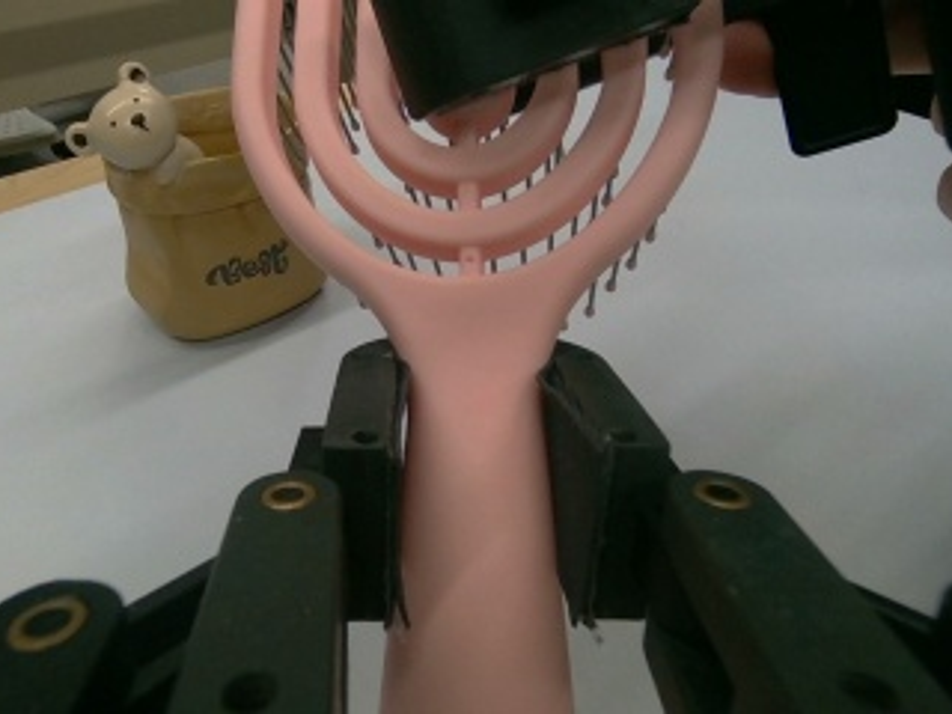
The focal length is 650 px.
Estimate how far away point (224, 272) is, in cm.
24.6
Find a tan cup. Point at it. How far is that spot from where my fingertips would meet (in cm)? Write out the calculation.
Where the fingertips would meet: at (457, 400), depth ≈ 11.4 cm
Tan cup: at (203, 224), depth ≈ 23.3 cm
Forward = object depth − fingertip depth = 23.3 − 11.4 = 11.9 cm
Right of the fingertips ≈ -8.1 cm
Down from the fingertips ≈ -5.5 cm
Total distance = √(forward² + right² + down²) = √(11.9² + (-8.1)² + (-5.5)²) = 15.4 cm
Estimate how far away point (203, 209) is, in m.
0.229
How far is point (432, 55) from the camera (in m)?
0.078
